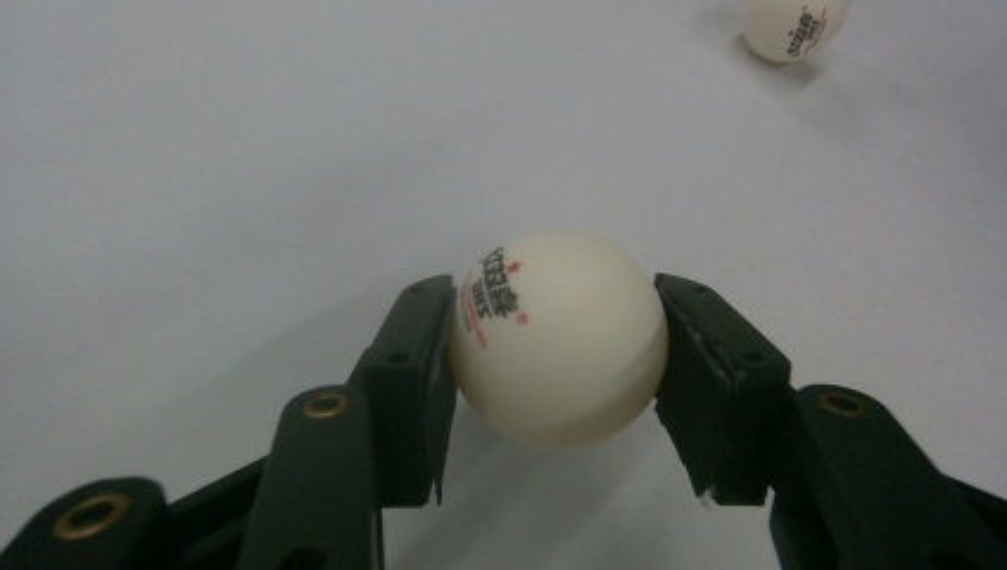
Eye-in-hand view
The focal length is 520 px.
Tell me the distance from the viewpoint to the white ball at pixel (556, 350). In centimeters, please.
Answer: 7.5 cm
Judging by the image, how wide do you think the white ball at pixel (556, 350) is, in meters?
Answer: 0.035 m
